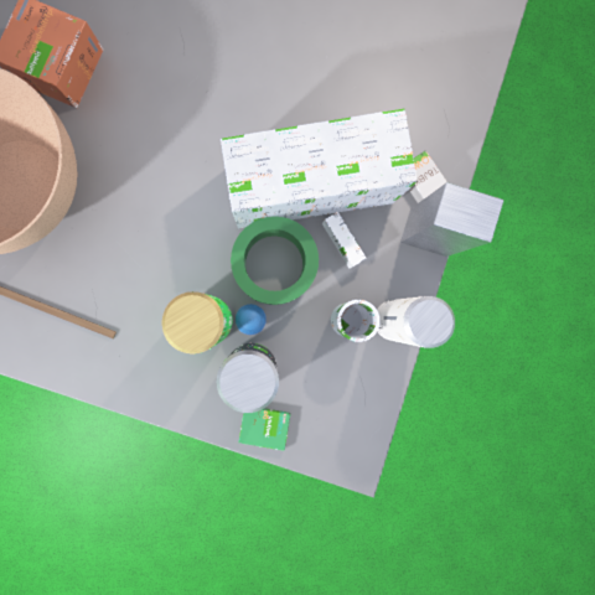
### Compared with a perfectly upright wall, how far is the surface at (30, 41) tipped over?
around 90 degrees

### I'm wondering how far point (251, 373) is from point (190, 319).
around 0.086 meters

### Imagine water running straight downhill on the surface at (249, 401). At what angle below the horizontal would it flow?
around 0 degrees

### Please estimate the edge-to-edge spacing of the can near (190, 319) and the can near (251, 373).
around 0.019 meters

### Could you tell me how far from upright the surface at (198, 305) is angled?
around 90 degrees

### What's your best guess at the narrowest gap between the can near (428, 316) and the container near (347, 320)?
around 0.010 meters

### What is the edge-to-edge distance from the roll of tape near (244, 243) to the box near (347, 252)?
around 0.029 meters

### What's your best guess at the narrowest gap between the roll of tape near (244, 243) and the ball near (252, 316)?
around 0.005 meters

